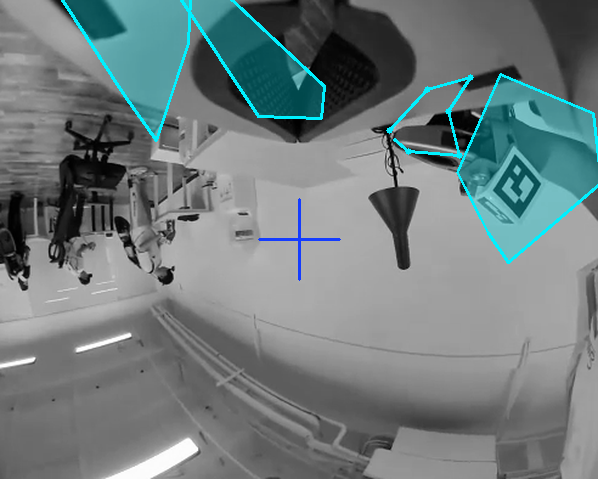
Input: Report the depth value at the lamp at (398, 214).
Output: 1.5 ft.
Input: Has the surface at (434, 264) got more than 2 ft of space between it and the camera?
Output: Yes
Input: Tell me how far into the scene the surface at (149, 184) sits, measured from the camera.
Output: 8.3 ft or so.
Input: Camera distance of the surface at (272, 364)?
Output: Looks like 7.0 ft.
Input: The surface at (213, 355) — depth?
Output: About 7.4 ft from the camera.
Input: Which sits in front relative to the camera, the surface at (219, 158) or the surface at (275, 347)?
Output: Closer: the surface at (219, 158)
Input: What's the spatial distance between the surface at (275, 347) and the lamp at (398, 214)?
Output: Roughly 7.2 ft.
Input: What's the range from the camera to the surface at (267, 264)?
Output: It's 6.4 ft away.
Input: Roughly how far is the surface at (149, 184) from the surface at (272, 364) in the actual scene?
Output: The distance is about 11.2 ft.
